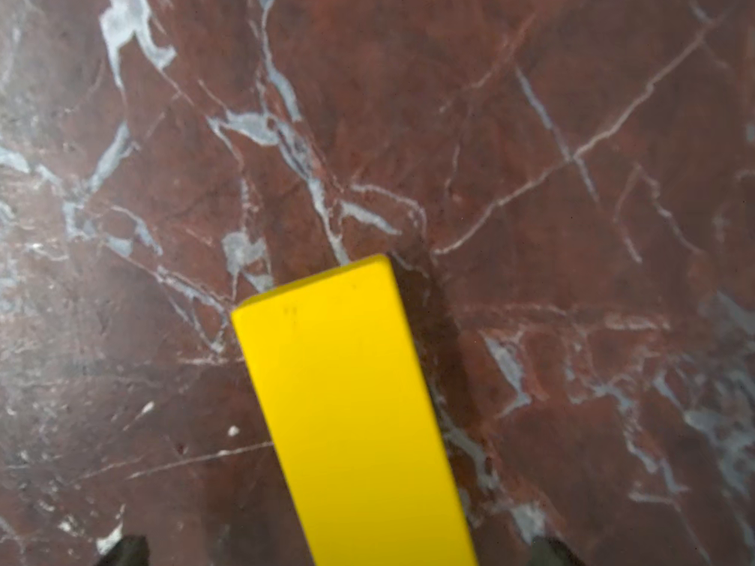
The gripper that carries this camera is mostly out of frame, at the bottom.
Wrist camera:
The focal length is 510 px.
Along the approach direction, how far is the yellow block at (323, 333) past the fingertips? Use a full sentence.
For the fingertips to be even with the yellow block at (323, 333), the arm must advance 1.3 centimetres.

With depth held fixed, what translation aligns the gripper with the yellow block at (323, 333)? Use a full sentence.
You point straight at the yellow block at (323, 333) after moving 0.3 centimetres left and 3.8 centimetres up.

